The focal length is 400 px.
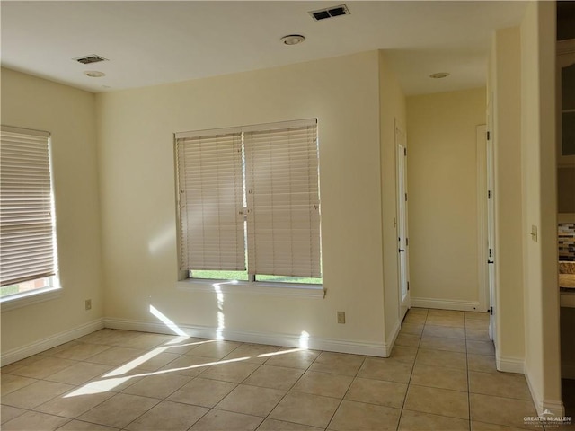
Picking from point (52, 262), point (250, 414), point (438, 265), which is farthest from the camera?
point (438, 265)

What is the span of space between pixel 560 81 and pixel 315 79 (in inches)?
75.3

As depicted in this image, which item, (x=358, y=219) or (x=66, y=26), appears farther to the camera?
(x=358, y=219)

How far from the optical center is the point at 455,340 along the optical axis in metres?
3.92

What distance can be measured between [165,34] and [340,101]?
156cm

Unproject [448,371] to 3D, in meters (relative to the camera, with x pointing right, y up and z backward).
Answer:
(1.32, -1.27, -3.24)

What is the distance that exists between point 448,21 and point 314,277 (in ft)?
7.82

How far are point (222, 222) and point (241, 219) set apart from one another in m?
0.23

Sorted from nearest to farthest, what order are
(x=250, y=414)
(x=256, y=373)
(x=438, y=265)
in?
(x=250, y=414), (x=256, y=373), (x=438, y=265)

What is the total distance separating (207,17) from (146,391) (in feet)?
9.12

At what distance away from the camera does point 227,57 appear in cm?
353

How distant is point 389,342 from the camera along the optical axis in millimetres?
3646

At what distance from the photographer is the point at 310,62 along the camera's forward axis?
145 inches

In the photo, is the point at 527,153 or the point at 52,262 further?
the point at 52,262

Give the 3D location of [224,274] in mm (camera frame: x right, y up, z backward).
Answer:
(-686, -638, -4301)

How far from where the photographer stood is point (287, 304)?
152 inches

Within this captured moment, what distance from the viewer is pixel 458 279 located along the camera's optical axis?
4984 mm

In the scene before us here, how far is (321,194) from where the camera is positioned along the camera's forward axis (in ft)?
12.1

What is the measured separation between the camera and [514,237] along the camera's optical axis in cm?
309

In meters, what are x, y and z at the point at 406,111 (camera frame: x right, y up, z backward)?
(1.53, 1.34, -5.11)

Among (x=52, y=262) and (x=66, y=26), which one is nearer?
(x=66, y=26)

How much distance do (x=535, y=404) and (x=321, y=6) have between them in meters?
2.98

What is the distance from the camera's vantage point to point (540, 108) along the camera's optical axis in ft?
7.86
